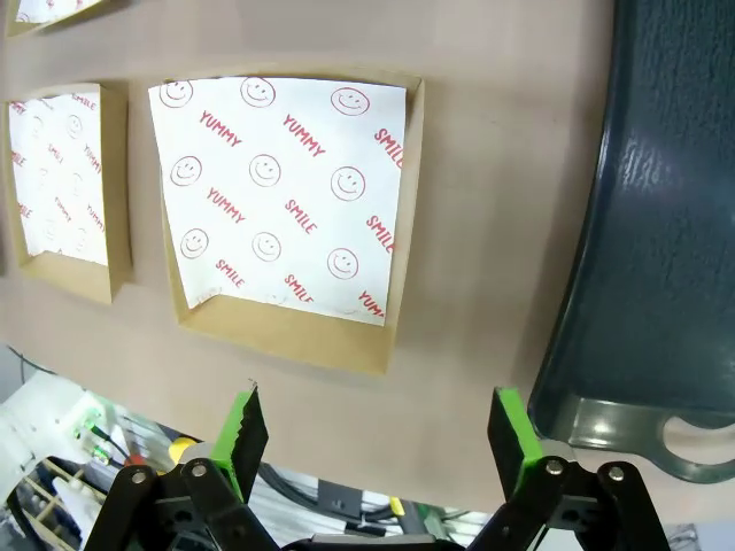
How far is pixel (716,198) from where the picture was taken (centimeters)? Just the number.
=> 16
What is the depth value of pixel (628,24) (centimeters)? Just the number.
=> 14
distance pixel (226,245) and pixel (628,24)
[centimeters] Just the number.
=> 24
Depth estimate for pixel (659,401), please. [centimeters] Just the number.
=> 21
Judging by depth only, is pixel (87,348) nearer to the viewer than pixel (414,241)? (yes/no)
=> no
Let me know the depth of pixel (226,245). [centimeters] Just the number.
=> 24
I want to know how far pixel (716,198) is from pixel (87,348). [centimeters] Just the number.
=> 47
